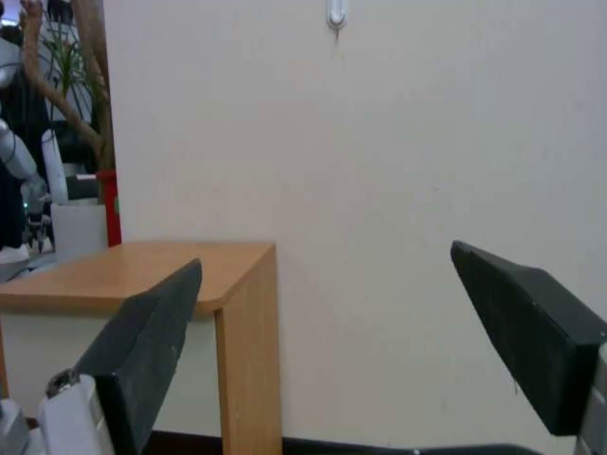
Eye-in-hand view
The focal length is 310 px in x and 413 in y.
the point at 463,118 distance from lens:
26 inches.
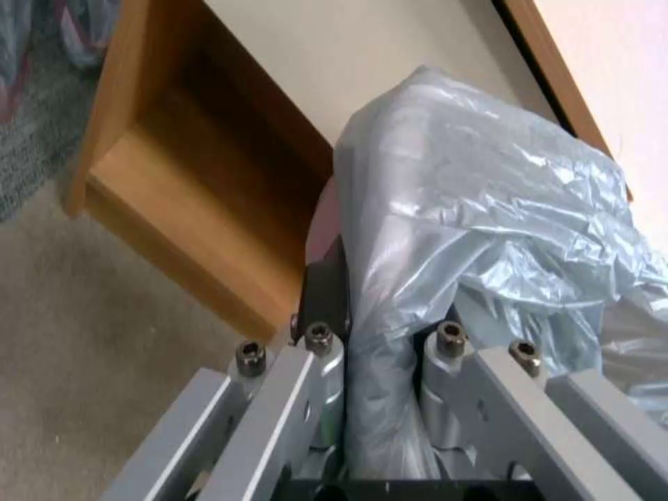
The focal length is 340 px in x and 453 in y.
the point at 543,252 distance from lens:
5 inches.
